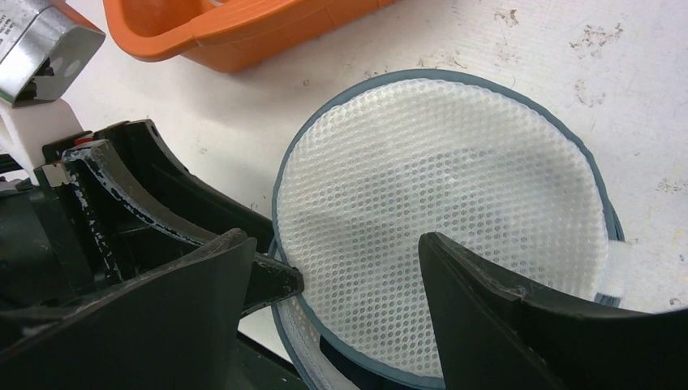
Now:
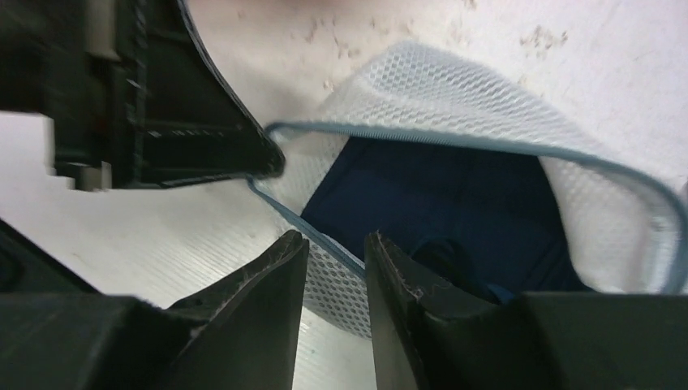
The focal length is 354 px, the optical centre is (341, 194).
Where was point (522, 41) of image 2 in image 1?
[572, 45]
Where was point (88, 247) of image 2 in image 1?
hidden
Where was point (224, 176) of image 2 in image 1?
moved
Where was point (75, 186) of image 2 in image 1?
moved
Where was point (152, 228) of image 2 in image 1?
hidden
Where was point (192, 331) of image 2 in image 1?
on the gripper
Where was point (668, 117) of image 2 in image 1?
out of view
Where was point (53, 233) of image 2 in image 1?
hidden
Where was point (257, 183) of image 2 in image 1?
moved
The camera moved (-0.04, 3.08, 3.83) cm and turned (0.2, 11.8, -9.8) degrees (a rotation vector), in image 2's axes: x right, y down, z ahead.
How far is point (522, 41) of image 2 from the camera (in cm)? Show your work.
In image 1: (572, 45)
Lens distortion: small
Corrected for the turn = (572, 45) rotated by (-0.2, -11.8, 9.8) degrees = (498, 93)
Shift in y = 93 - 41 = 52 px
Pixels from centre = 93 - 194 = -101 px
Depth = (focal length * move down - pixels from centre * move ahead) / shift = (354 * 3.08 - (-101) * 3.83) / 52 = (1090.32 - (-386.83)) / 52 = 1477.15 / 52 = 28.4 cm
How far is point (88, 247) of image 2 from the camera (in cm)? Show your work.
In image 1: hidden, so can't triangulate
Depth: about 26.4 cm
